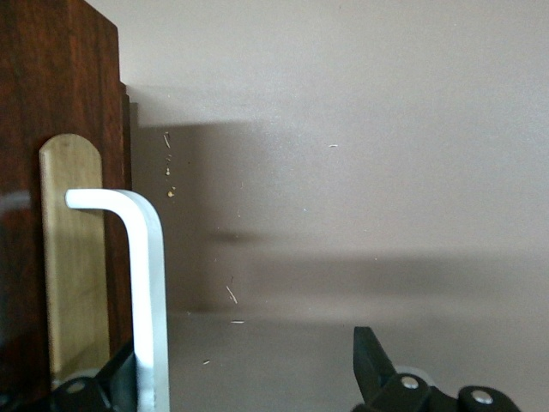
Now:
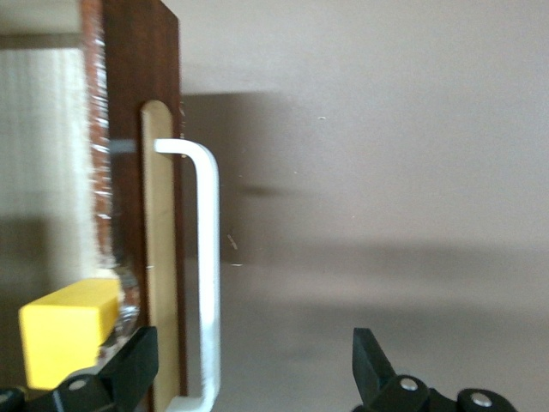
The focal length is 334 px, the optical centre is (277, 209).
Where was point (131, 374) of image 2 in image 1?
on the gripper
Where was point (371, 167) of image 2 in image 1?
[394, 201]
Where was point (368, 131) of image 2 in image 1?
[388, 159]
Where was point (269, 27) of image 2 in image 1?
[267, 44]
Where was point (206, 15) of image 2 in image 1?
[193, 34]
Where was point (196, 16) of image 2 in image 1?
[181, 35]
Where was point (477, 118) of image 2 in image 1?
[513, 139]
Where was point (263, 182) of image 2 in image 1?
[267, 222]
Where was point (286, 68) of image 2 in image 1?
[289, 90]
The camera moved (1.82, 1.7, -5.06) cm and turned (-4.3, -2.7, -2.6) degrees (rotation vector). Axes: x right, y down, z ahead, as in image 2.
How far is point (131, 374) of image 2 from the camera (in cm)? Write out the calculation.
Match in image 1: it moves with the camera, so can't triangulate
Depth by eye ≈ 12.3 cm
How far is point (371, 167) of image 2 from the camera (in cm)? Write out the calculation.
Match in image 1: (394, 201)
Lens distortion: small
With the camera's turn undone = (394, 201) rotated by (4.3, 2.7, 2.6) degrees = (413, 181)
Shift in x = 413 - 371 = 42 px
Pixels from centre = 413 - 277 = 136 px
Depth = (focal length × move right - pixels from centre × move ahead) / shift = (334 × 1.82 - 136 × (-5.06)) / 42 = (607.88 - (-688.16)) / 42 = 1296.04 / 42 = 30.9 cm
